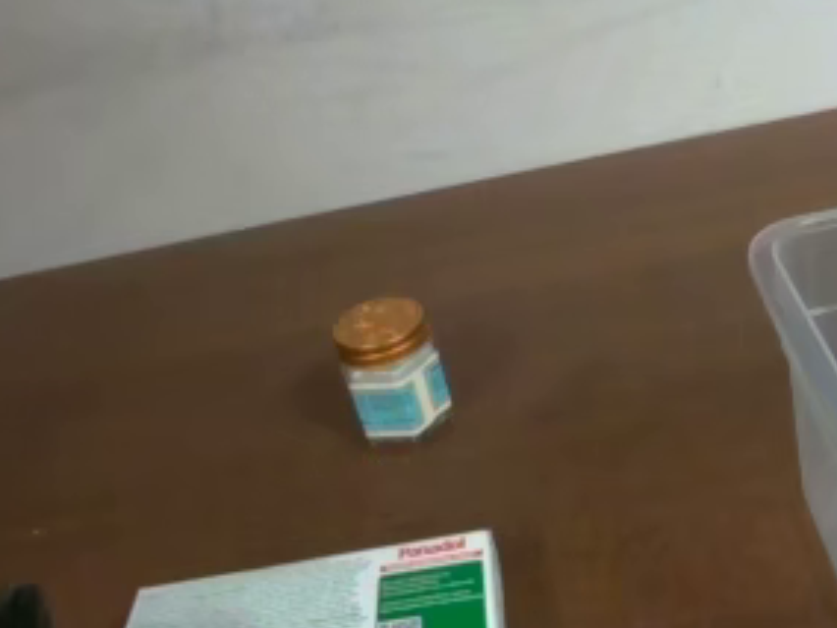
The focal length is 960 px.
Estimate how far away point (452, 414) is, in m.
0.421
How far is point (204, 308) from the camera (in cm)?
55.3
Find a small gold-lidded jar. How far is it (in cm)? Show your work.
Position in the image: (387, 349)
Edges: (370, 301), (415, 438)
Size in pixels = √((415 − 370)² + (438 − 301)²) = 144 px
Physical size ≈ 6.1 cm
Distance = focal length × physical size / size in pixels = 960 × 6.1 / 144 = 40.7 cm
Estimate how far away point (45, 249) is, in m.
0.649
